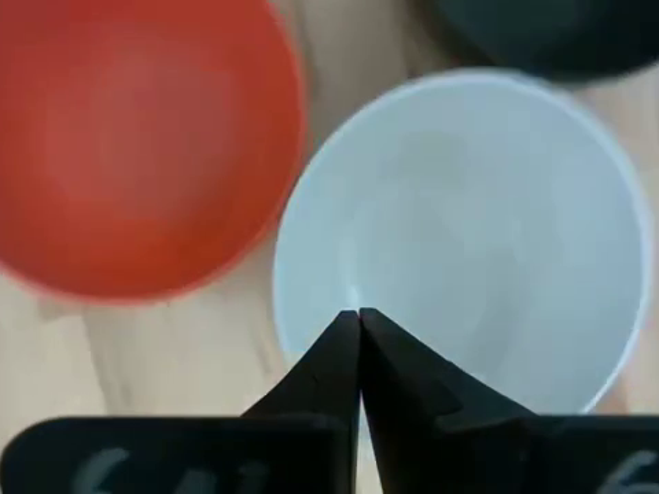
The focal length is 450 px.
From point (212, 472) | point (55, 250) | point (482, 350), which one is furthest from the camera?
point (482, 350)

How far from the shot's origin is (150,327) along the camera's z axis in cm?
24.2

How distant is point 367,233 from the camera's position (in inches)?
9.81

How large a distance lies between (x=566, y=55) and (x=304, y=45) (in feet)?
0.458

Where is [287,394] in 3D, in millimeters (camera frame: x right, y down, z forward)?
(-6, 21, 64)

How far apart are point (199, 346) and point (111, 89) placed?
145 mm

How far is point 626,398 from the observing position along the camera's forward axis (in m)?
0.276

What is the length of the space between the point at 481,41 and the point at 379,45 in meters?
0.054

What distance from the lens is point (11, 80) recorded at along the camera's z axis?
0.645 feet

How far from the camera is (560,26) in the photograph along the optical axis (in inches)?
9.90

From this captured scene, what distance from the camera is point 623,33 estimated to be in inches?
9.10

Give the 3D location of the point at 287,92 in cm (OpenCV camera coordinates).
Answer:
(-1.8, -6.5, 18.8)

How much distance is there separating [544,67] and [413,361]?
0.215 m

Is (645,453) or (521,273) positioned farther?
(521,273)

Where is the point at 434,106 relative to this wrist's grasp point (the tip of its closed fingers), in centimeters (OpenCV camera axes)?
(3.9, -8.1, 8.5)

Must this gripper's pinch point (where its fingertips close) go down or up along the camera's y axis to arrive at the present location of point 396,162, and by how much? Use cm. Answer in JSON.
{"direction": "up", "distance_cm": 6.4}

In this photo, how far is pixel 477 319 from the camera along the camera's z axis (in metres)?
0.260

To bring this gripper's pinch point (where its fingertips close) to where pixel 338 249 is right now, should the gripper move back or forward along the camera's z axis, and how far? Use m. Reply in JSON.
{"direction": "forward", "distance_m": 0.133}

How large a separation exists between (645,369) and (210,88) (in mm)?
305

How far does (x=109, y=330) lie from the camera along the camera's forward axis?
240 mm

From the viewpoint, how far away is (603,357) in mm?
200

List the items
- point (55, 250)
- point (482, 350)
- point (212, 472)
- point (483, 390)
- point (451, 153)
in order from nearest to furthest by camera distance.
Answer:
point (212, 472)
point (483, 390)
point (55, 250)
point (451, 153)
point (482, 350)

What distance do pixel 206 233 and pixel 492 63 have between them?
182 mm

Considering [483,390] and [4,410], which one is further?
[4,410]

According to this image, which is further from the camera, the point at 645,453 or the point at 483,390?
the point at 483,390

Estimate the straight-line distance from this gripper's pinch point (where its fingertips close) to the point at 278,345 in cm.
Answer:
15.0

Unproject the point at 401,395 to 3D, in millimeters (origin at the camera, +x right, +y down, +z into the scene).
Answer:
(11, 23, 69)
